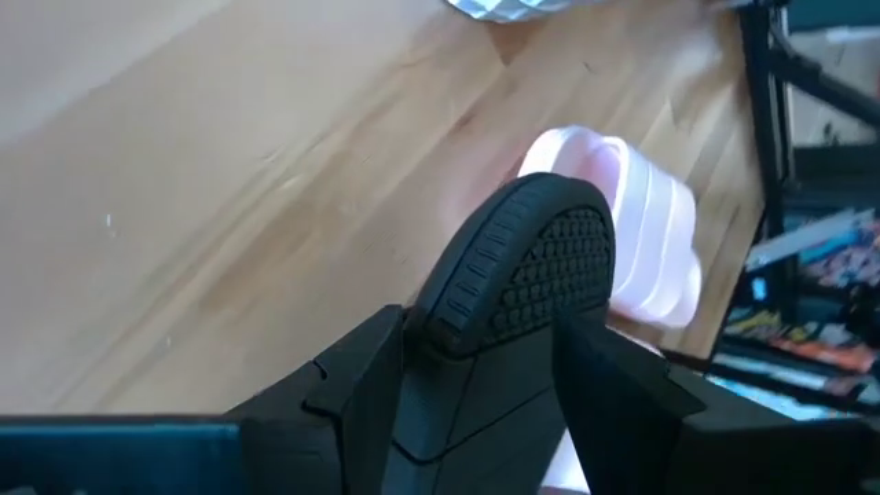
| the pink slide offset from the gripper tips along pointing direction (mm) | 154 |
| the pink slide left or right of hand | right |
